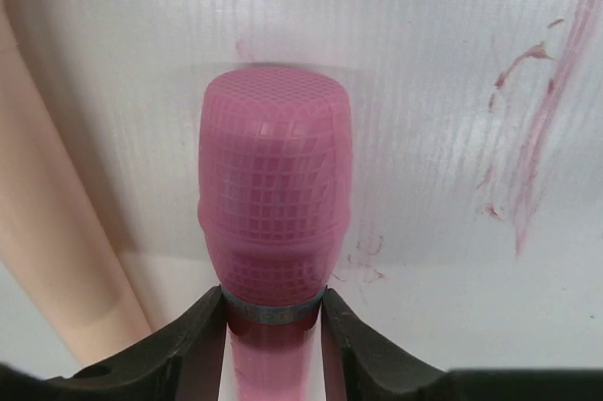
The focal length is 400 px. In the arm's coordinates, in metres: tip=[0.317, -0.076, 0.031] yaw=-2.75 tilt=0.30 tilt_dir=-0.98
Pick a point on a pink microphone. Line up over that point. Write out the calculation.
Pink microphone: pixel (274, 139)
Spot straight below the gripper: (274, 297)
Gap right in the picture ≈ 0.003 m
Gap up in the picture ≈ 0.066 m
Picture right, in the arm's axes = (cos(yaw), sin(yaw)) = (cos(-2.75), sin(-2.75)) = (-0.924, -0.382)
Picture up, in the arm's axes = (-sin(yaw), cos(yaw)) = (0.382, -0.924)
Move = gap right * picture right + gap up * picture up = 0.003 * (-0.924, -0.382) + 0.066 * (0.382, -0.924) = (0.022, -0.062) m
Goal = tip + move = (0.317, -0.076) + (0.022, -0.062) = (0.339, -0.138) m
Length of the move = sqrt(0.022^2 + (-0.062)^2) = 0.066 m
Lined up to begin with (within 0.02 m)? 0.066 >= 0.02, so no
